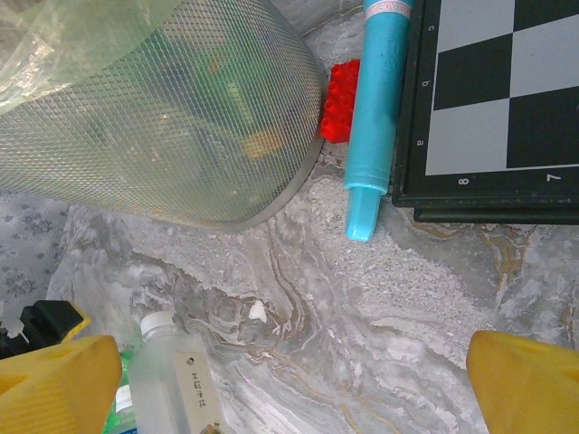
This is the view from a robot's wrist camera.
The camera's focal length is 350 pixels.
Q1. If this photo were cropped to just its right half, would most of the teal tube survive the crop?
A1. Yes

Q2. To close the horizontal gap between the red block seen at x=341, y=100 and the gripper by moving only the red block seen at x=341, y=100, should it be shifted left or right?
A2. Left

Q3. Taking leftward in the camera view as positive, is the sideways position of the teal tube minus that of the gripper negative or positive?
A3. Negative

